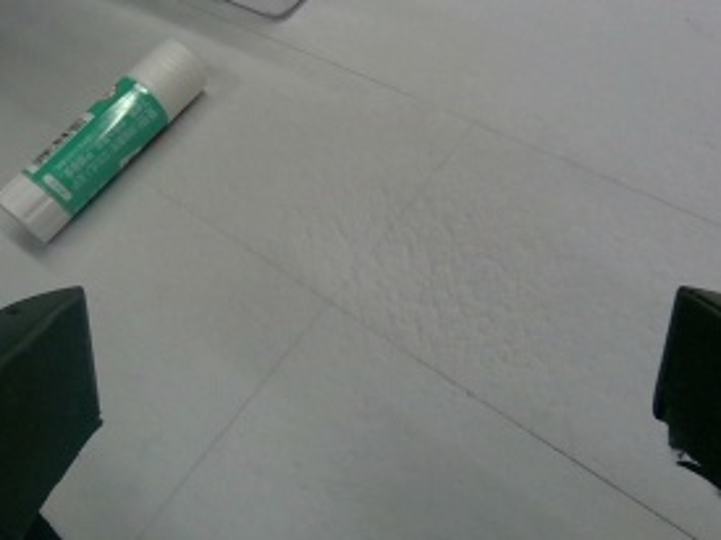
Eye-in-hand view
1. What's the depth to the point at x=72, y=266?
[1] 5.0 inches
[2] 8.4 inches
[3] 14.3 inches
2
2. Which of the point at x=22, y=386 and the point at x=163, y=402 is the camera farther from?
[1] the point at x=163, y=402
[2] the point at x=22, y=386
1
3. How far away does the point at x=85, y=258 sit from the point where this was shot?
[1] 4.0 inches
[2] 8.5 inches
2
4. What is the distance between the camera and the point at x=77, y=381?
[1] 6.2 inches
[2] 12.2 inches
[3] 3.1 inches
3
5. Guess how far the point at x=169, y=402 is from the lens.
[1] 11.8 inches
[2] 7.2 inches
2
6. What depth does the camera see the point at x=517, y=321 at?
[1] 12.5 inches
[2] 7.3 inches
2
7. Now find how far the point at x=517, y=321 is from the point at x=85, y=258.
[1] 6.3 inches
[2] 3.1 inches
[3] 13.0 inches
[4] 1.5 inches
1
